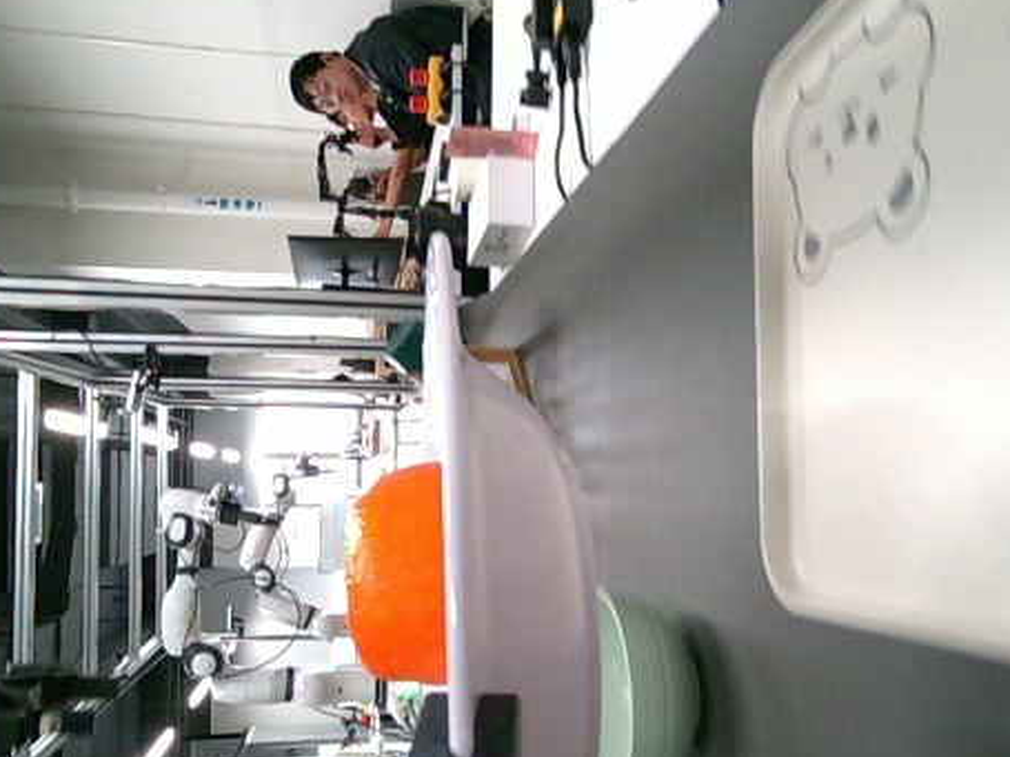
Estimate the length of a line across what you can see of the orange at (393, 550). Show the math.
Actual size ≈ 5.5 cm
Edge pixels: (392, 474), (396, 678)
Size in the image = √((396 - 392)² + (678 - 474)²) = 204 px
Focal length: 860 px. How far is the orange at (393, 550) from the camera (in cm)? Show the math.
Distance = focal length · actual size / size in the image = 860 · 5.5 / 204 = 23.2 cm
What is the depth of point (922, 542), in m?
0.324
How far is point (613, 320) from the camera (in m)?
0.732
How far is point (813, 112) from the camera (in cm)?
40.9
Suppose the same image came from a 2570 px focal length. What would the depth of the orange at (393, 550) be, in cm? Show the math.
Distance = focal length · actual size / size in the image = 2570 · 5.5 / 204 = 69.3 cm
